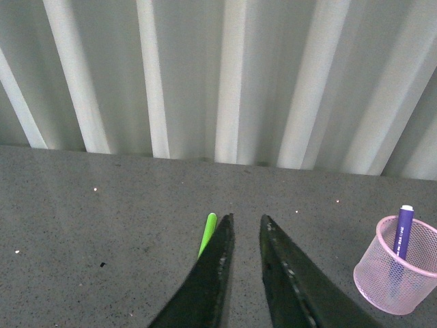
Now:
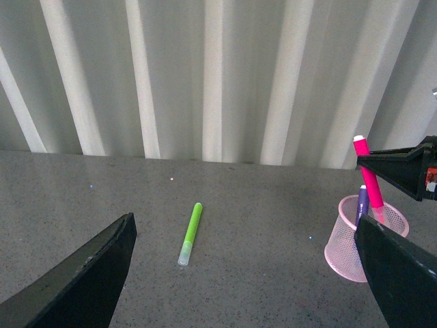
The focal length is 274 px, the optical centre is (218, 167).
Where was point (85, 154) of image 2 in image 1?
[88, 151]
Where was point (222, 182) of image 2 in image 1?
[237, 188]
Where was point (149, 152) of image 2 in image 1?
[157, 151]
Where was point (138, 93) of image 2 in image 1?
[147, 88]
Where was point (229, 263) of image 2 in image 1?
[248, 287]
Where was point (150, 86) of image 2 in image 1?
[161, 80]
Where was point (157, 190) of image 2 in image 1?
[166, 195]
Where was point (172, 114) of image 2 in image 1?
[184, 111]
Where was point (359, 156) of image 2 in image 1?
moved
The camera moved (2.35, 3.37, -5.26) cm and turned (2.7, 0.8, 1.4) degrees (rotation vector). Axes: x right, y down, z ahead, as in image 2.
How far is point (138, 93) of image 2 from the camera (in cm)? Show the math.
Match in image 1: (147, 88)
Lens distortion: small
With the camera's turn undone = (147, 88) rotated by (-2.7, -0.8, -1.4) degrees = (142, 103)
Disparity in y = 103 - 93 = 10 px
Pixels from centre = 103 - 167 = -64 px
Depth = (focal length * move down - pixels from centre * move ahead) / disparity = (274 * 3.37 - (-64) * (-5.26)) / 10 = (923.38 - 336.64) / 10 = 586.74 / 10 = 58.7 cm
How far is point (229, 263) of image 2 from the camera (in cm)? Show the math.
Match in image 1: (248, 287)
Lens distortion: small
With the camera's turn undone = (248, 287) rotated by (-2.7, -0.8, -1.4) degrees = (248, 302)
Disparity in y = 302 - 263 = 39 px
Pixels from centre = 302 - 167 = 135 px
Depth = (focal length * move down - pixels from centre * move ahead) / disparity = (274 * 3.37 - 135 * (-5.26)) / 39 = (923.38 - (-710.1)) / 39 = 1633.48 / 39 = 41.9 cm
